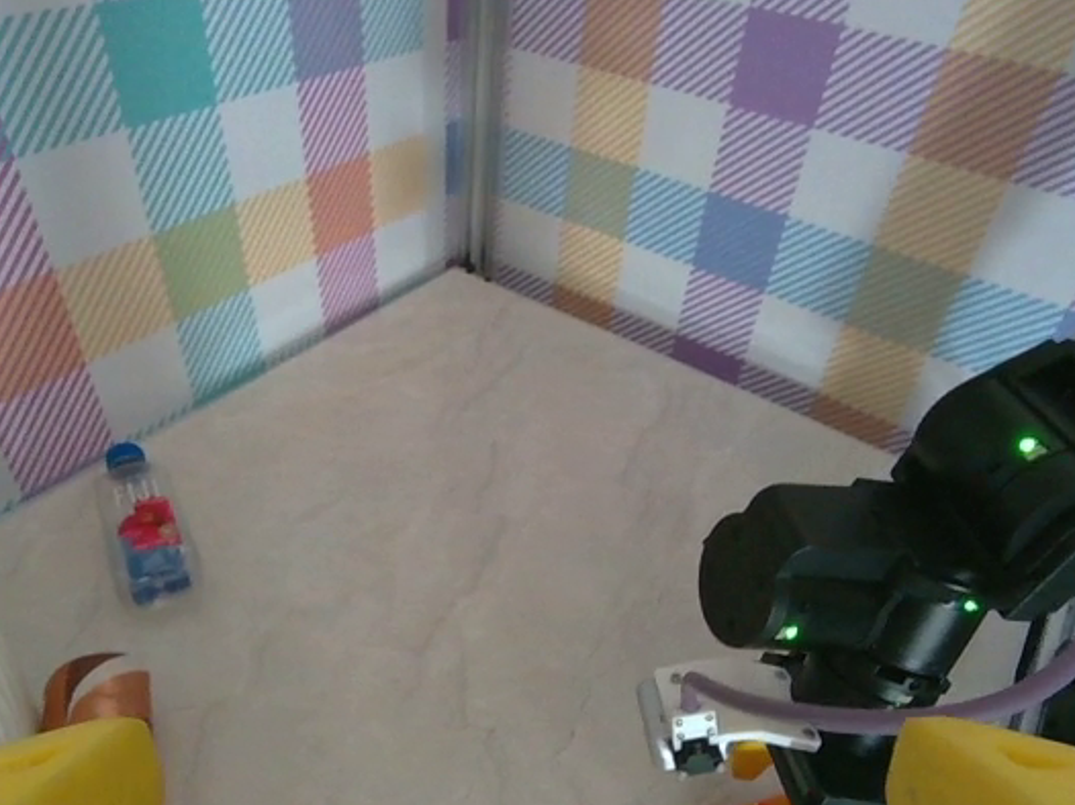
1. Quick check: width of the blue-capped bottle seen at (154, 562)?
Approximately 5.2 centimeters.
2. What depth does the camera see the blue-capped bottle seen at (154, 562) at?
56.3 centimeters, roughly.
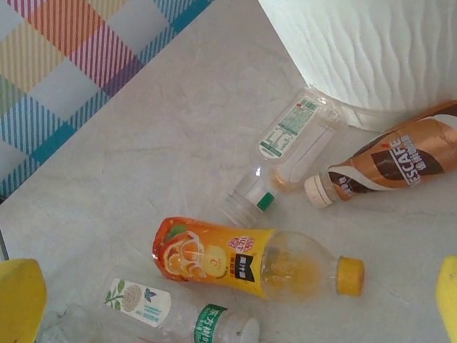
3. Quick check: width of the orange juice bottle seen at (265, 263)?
Approximately 5.6 centimeters.
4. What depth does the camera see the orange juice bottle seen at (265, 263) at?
34.0 centimeters, roughly.
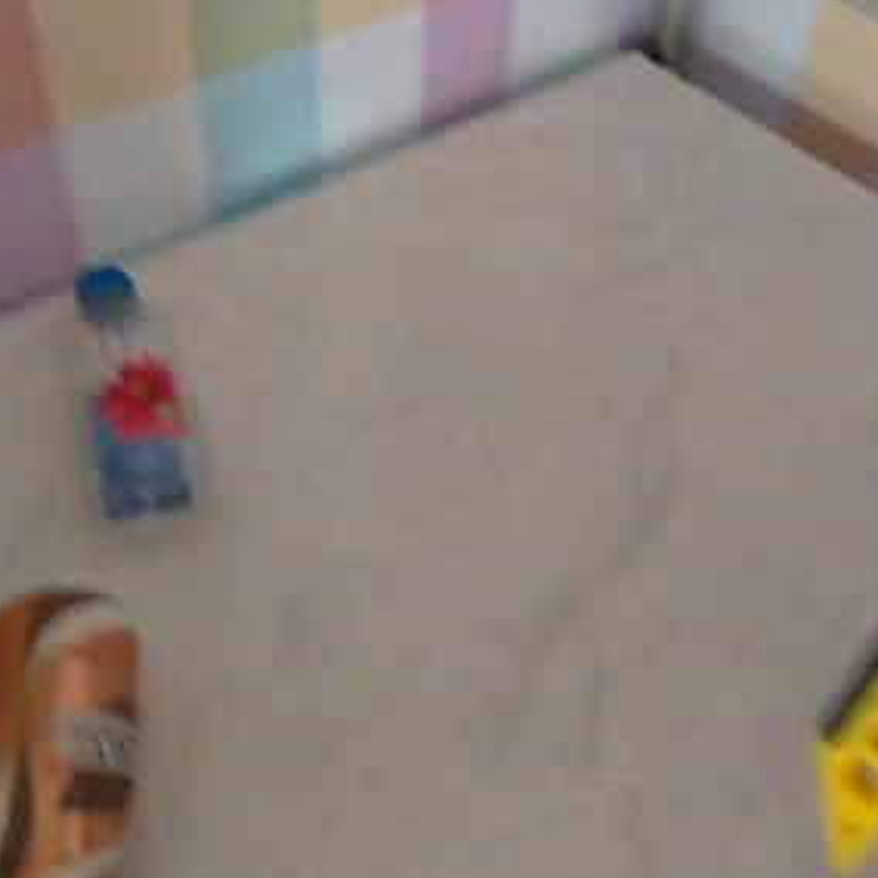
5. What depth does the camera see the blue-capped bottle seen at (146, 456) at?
54.6 centimeters, roughly.
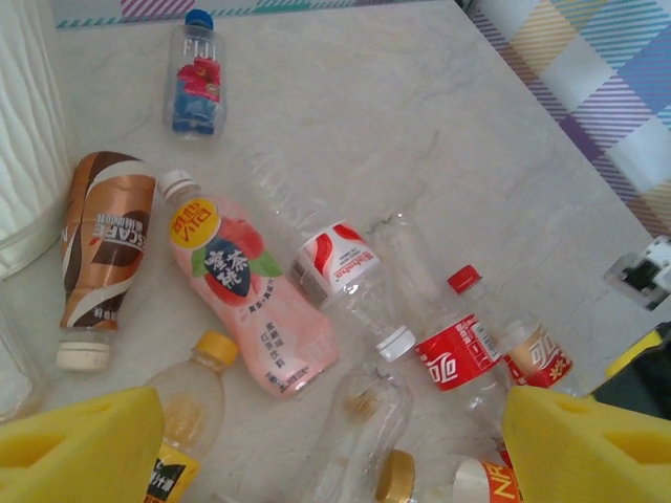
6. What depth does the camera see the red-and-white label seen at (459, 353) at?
34.2 centimeters, roughly.
